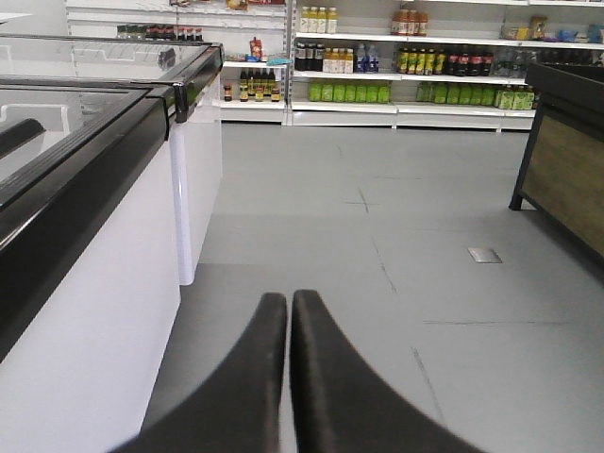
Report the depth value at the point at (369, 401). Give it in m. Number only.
0.071
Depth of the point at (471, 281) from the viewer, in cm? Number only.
186.6
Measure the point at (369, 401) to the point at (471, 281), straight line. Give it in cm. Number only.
194.8
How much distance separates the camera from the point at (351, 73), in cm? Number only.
382.6
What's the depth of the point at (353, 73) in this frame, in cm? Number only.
385.3
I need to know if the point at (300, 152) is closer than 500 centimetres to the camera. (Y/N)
Y
